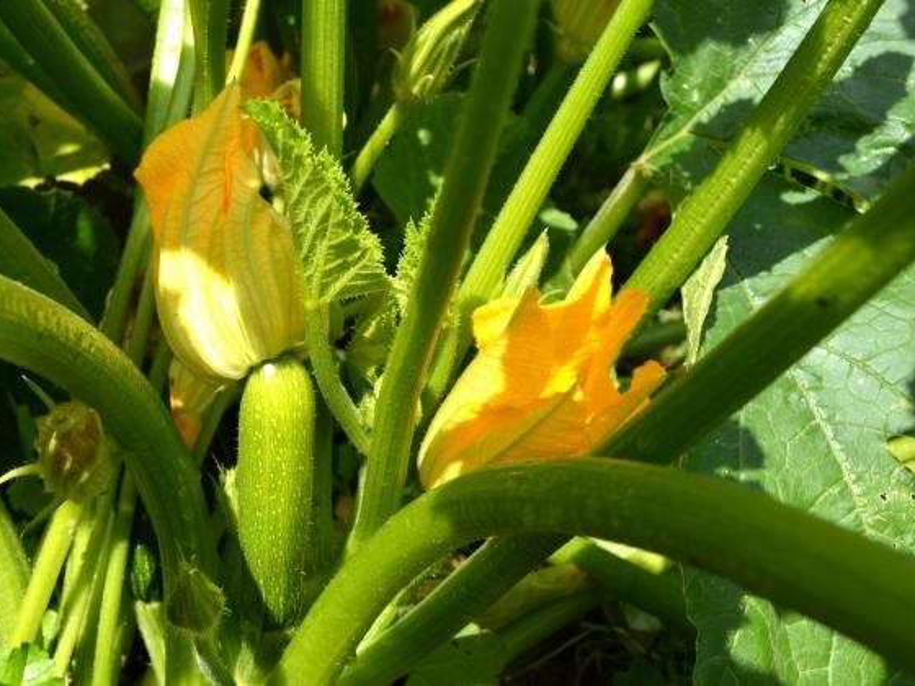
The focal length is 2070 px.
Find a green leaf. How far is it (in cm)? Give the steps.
Location: (807, 438)
Opposite edges: (793, 678), (822, 198)
Size in the image = √((822 − 793)² + (678 − 198)²) = 481 px
Real size ≈ 20.2 cm
Depth = focal length × real size ÷ size in the image = 2070 × 20.2 ÷ 481 = 86.9 cm
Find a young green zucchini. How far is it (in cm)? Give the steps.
Location: (275, 482)
Opposite edges: (275, 361), (278, 623)
Size in the image = √((278 − 275)² + (623 − 361)²) = 262 px
Real size ≈ 10.1 cm
Depth = focal length × real size ÷ size in the image = 2070 × 10.1 ÷ 262 = 79.8 cm
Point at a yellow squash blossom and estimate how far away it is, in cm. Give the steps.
Location: (219, 245)
Opposite edges: (200, 115), (242, 376)
Size in the image = √((242 − 200)² + (376 − 115)²) = 264 px
Real size ≈ 10.1 cm
Depth = focal length × real size ÷ size in the image = 2070 × 10.1 ÷ 264 = 79.2 cm
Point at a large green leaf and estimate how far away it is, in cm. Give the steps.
Location: (322, 214)
Opposite edges: (267, 100), (360, 296)
Size in the image = √((360 − 267)² + (296 − 100)²) = 217 px
Real size ≈ 7.8 cm
Depth = focal length × real size ÷ size in the image = 2070 × 7.8 ÷ 217 = 74.4 cm
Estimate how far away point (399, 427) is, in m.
0.754
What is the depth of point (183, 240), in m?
0.785
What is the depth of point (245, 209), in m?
0.781
